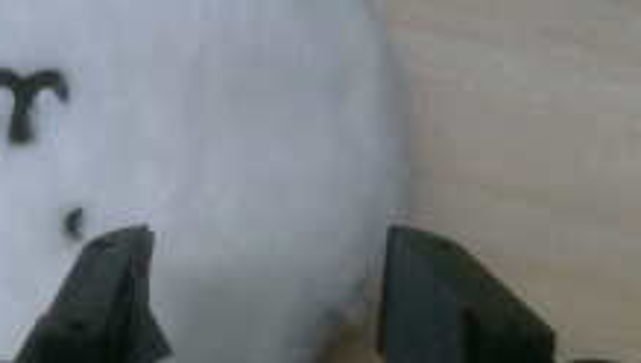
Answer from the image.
Work out how far the surface at (x=411, y=124) is from the camera's viewpoint. Round it. Tell me briefly.
15 centimeters or so.
What depth does the camera see the surface at (x=639, y=215) at? Round it. Tell me briefly.
Close to 14 centimeters.
What is the distance between the surface at (x=98, y=57) and the surface at (x=411, y=124), measured point to point? Round it. Tell me briefly.
My estimate is 7 centimeters.
How far is the surface at (x=89, y=80) from me, looking through this camera? Round it. Tell me briefly.
Close to 14 centimeters.
Depth estimate for the surface at (x=7, y=139), please. Round it. Tell me briefly.
14 centimeters, roughly.
If you measured straight from the surface at (x=460, y=221) to the surface at (x=89, y=80) with a ruler, what would you get? Round it. Tell me briefly.
Estimated: 9 centimeters.
